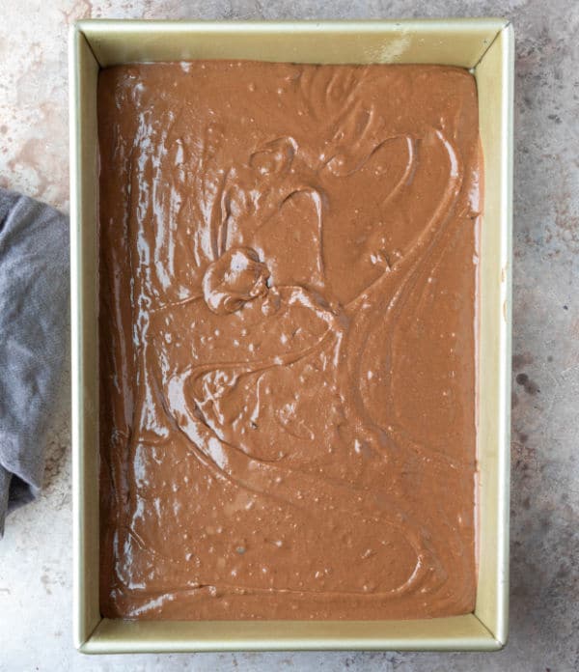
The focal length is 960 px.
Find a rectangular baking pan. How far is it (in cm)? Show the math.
Position in the image: (494, 313)
Edge pixels: (296, 646), (306, 23)
Size in pixels = sqrt((306 - 296)^2 + (646 - 23)^2) = 623 px
True size: about 34.0 cm
Depth = focal length * true size / size in pixels = 960 * 34.0 / 623 = 52.4 cm
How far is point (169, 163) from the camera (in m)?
0.54
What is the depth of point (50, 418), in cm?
57.5
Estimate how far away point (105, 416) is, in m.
0.54
